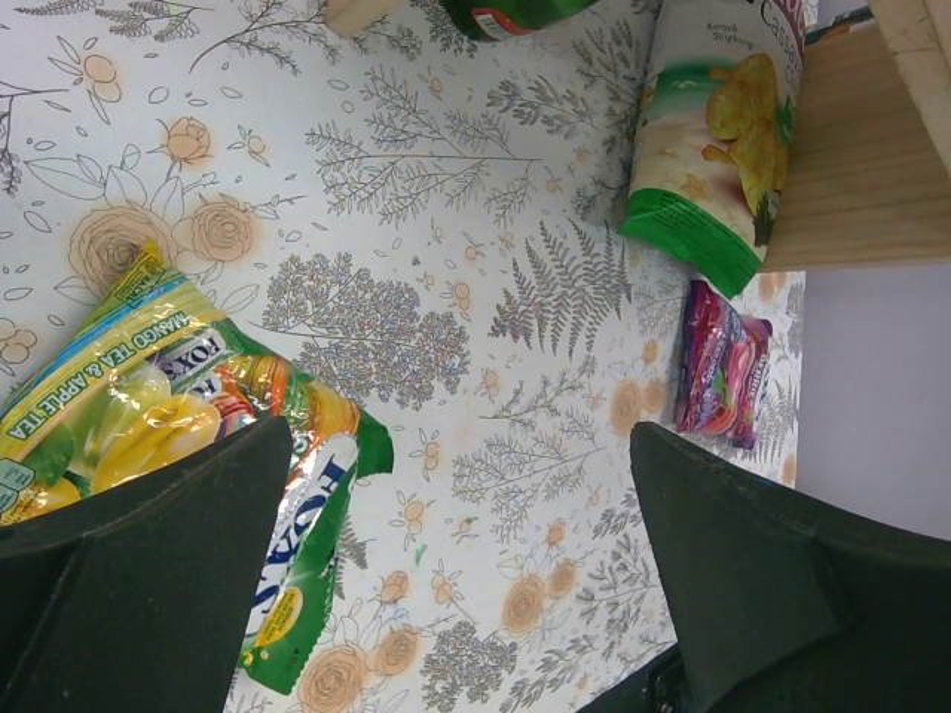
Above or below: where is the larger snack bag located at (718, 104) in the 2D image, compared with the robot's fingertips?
Above.
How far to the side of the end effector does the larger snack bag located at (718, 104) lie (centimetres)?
Right 17.6 centimetres.
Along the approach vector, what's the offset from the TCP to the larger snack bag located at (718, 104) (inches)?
12.3 inches.
